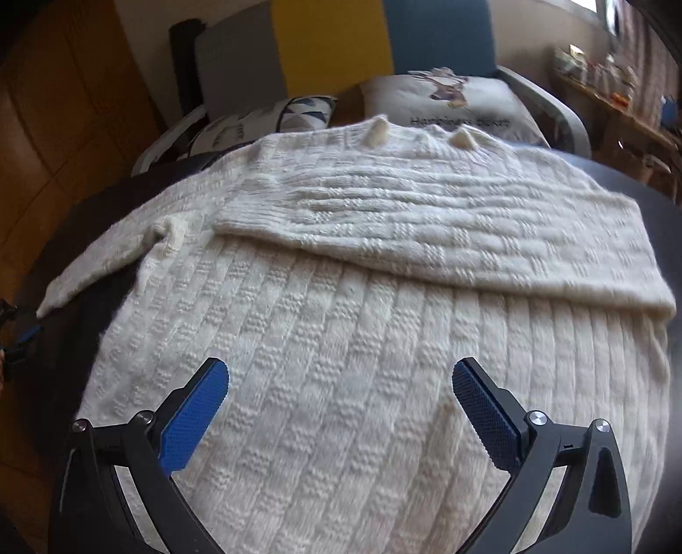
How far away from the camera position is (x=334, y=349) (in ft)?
0.439

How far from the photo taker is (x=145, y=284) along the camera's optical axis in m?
0.182

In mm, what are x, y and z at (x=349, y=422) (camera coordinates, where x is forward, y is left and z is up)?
(109, -4, -66)

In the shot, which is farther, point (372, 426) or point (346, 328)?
point (346, 328)

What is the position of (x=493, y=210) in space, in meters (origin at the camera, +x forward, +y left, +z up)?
(0.165, -0.107, 0.048)

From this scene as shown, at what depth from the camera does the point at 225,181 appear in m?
0.259

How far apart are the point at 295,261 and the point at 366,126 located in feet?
0.612

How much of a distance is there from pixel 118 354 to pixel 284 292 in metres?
0.141

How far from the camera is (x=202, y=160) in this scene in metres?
0.372

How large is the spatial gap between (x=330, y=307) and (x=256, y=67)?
39.18 inches

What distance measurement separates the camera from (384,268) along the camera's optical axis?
157 mm

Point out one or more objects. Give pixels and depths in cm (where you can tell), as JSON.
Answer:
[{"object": "sweater", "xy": [366, 340], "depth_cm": 13.4}, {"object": "striped chair", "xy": [326, 37]}, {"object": "dark round tabletop", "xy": [662, 227]}]

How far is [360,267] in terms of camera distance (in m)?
0.166

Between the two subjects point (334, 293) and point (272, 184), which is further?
point (272, 184)

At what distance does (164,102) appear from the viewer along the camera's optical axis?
1.016 m

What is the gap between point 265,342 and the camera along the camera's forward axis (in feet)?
0.460

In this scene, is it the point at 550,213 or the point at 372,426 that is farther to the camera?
the point at 550,213

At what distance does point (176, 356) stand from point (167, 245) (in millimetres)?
113
